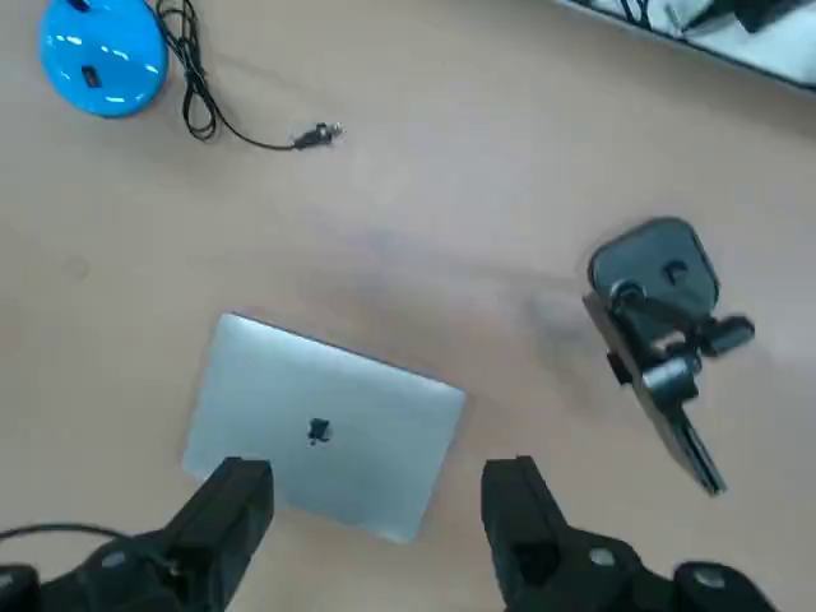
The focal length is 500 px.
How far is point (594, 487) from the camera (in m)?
0.60
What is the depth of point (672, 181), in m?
0.55
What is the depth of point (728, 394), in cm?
58.1
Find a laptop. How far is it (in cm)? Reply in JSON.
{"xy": [352, 430], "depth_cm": 59.4}
